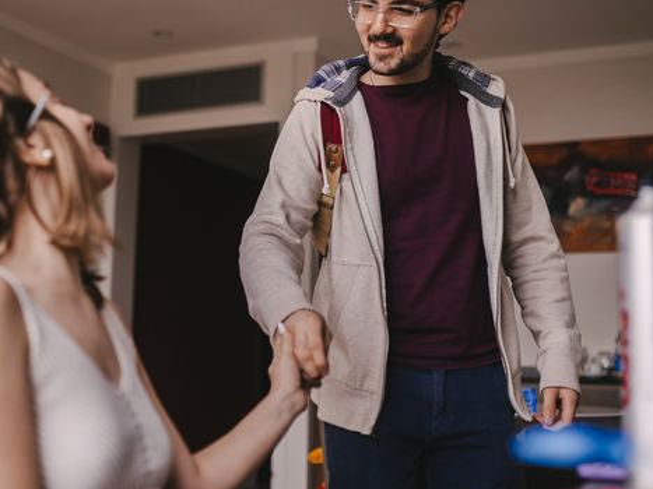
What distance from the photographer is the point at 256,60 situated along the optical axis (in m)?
5.23

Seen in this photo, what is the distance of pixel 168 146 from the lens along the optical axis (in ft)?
21.1

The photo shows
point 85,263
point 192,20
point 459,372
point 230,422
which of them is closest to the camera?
point 85,263

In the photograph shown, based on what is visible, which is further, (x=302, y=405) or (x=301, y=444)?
(x=301, y=444)

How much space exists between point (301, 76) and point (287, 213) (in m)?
3.53

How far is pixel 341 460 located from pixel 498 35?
378 cm

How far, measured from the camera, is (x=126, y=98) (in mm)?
5611

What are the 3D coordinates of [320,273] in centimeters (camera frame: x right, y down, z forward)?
(-1, 5, 171)

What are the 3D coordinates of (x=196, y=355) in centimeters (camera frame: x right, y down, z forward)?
(-96, 82, 678)

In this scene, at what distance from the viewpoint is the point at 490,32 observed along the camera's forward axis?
194 inches

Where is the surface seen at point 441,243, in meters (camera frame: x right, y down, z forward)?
(0.20, 0.00, 1.64)

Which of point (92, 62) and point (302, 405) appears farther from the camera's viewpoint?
point (92, 62)

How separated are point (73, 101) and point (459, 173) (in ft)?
13.3

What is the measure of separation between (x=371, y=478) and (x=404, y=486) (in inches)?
2.3

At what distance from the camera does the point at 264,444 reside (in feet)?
3.65

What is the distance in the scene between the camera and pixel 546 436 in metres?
0.74

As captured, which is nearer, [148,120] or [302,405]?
[302,405]

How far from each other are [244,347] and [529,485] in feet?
17.4

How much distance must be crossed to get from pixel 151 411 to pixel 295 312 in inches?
14.2

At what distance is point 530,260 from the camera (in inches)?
70.4

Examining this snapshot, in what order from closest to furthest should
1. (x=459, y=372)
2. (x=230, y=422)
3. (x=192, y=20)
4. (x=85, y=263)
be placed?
(x=85, y=263), (x=459, y=372), (x=192, y=20), (x=230, y=422)

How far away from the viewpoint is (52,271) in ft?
3.16

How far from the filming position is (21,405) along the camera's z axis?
2.66 feet
